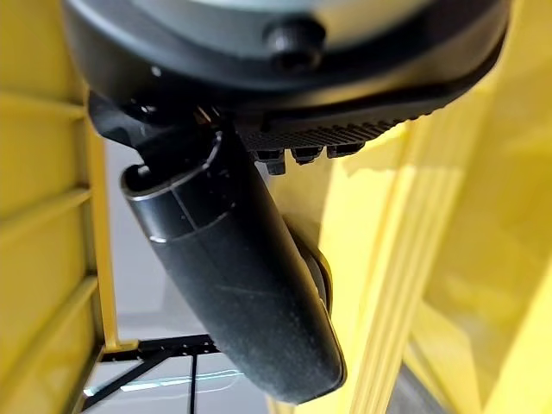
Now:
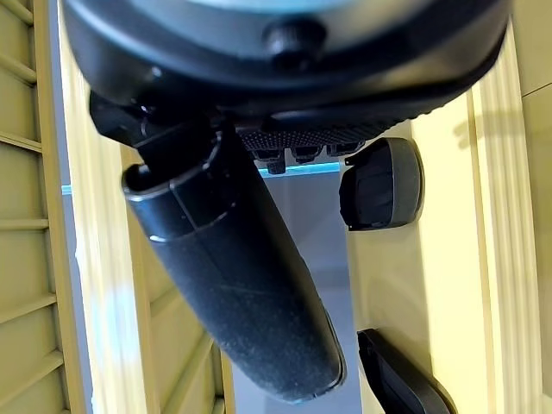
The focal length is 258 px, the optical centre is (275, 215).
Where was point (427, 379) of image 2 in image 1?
[312, 254]
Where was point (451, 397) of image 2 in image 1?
[331, 269]
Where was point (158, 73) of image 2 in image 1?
on the gripper
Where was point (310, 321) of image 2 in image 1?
on the gripper
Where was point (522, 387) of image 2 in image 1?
[414, 252]
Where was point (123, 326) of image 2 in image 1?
out of view
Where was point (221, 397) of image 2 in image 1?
[95, 274]
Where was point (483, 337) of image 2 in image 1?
[386, 184]
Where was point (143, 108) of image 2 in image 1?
on the gripper
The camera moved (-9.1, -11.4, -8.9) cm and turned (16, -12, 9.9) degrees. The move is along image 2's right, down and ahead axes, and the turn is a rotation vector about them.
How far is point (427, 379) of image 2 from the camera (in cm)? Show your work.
Match in image 1: (312, 254)
Lens distortion: small
Without the rotation = (312, 254) rotated by (-16, 12, -9.9) degrees = (390, 324)
Shift in y = 324 - 379 = -55 px
Pixels from centre = 324 - 215 = 109 px
Depth = (focal length * move down - pixels from centre * move ahead) / shift = (258 * (-11.4) - 109 * (-8.9)) / (-55) = (-2941.2 - (-970.1)) / (-55) = -1971.1 / (-55) = 35.8 cm
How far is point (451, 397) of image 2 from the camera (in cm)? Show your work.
Match in image 1: (331, 269)
Lens distortion: small
Without the rotation = (331, 269) rotated by (-16, 12, -9.9) degrees = (418, 341)
Shift in y = 341 - 397 = -56 px
Pixels from centre = 341 - 215 = 126 px
Depth = (focal length * move down - pixels from centre * move ahead) / shift = (258 * (-11.4) - 126 * (-8.9)) / (-56) = (-2941.2 - (-1121.4)) / (-56) = -1819.8 / (-56) = 32.5 cm
